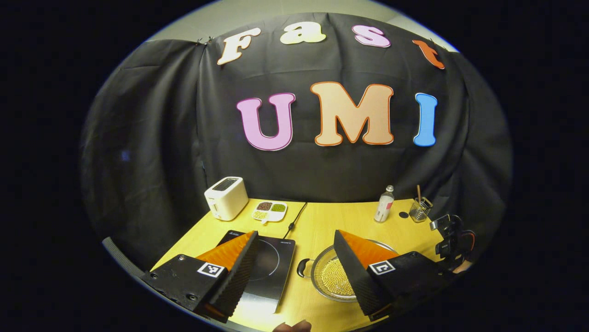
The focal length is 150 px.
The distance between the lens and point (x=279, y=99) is 54.1 cm.
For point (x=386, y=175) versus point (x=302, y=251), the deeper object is point (x=386, y=175).
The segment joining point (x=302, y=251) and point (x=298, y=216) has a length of 19.7 cm.
